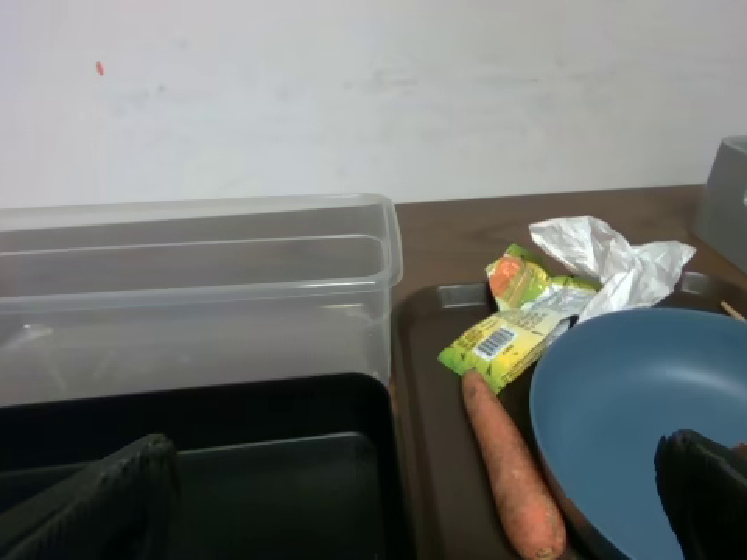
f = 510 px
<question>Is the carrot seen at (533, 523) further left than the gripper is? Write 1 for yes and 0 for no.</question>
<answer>0</answer>
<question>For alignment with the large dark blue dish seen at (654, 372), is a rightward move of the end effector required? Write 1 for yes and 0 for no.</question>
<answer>1</answer>
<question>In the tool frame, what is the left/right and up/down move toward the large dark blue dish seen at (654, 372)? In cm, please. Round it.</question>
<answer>Right by 15 centimeters / down by 13 centimeters.</answer>
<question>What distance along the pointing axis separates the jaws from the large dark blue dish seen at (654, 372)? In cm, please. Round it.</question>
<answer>20 centimeters.</answer>
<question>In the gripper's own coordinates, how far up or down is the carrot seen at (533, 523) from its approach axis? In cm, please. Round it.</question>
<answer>Down by 13 centimeters.</answer>
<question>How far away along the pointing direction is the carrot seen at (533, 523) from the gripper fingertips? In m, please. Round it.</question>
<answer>0.09 meters.</answer>
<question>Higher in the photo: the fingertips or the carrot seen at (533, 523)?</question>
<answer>The fingertips.</answer>
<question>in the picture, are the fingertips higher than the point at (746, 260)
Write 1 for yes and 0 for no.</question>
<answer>0.</answer>
